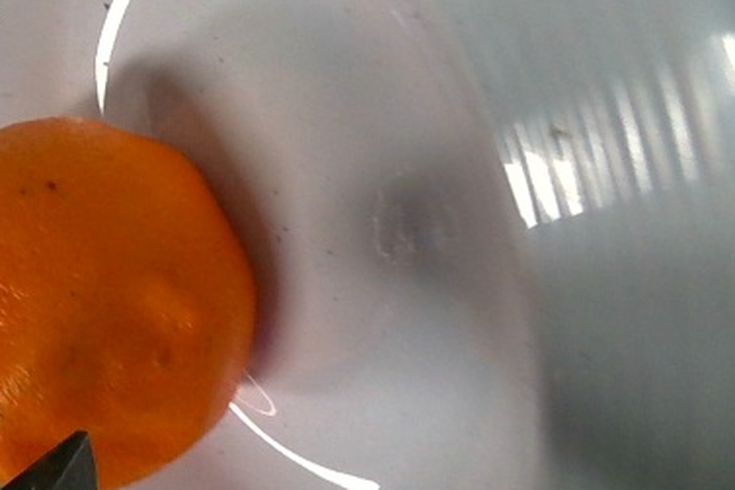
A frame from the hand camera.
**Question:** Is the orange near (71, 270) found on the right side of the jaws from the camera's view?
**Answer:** no

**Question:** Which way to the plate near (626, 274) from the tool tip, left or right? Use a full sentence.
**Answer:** In this image, the plate near (626, 274) sits on the gripper's right.

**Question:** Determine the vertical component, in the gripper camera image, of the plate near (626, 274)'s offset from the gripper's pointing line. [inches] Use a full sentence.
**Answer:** The up/down move of the end effector in its own frame that lines it up with the plate near (626, 274) is 1.3 inches up.

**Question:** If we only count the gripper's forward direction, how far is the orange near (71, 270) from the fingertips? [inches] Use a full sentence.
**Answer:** Only counting the approach direction, the orange near (71, 270) is forward of the fingertip plane by 1.5 inches.

